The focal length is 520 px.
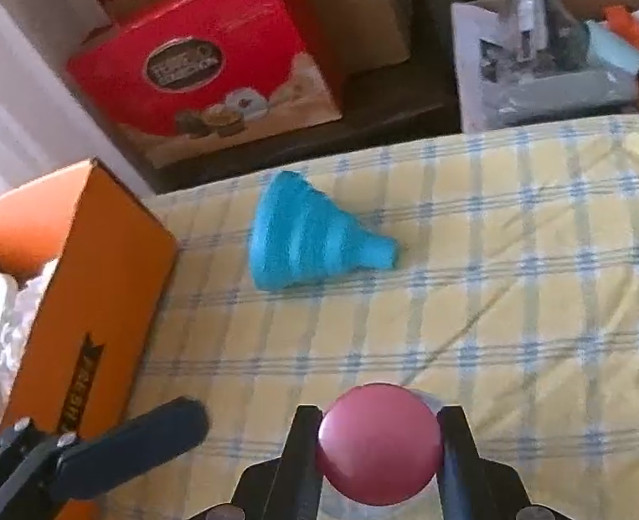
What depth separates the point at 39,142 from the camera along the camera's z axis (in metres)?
0.544

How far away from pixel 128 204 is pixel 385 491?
266 millimetres

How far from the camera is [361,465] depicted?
0.101m

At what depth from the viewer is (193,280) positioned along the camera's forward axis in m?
0.338

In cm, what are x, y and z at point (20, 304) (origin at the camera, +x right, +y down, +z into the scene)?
(-20.0, 2.7, 30.1)

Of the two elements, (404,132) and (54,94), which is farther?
(404,132)

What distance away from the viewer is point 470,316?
0.241m

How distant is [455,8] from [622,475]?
0.607m

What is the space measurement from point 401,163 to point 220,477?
215 millimetres

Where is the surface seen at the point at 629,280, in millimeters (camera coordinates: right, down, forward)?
(147, 9, 214)

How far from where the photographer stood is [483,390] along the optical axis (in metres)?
0.217

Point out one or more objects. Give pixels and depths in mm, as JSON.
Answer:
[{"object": "orange box", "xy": [81, 308], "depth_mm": 264}, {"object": "yellow checked table", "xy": [600, 333], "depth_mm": 207}, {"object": "blue funnel", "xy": [320, 241], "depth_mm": 264}]

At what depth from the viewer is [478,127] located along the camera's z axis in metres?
0.503

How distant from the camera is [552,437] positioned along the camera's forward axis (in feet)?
0.628

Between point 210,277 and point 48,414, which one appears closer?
point 48,414

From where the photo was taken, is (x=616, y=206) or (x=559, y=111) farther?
(x=559, y=111)

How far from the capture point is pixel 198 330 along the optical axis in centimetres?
31.0

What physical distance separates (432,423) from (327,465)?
25 millimetres
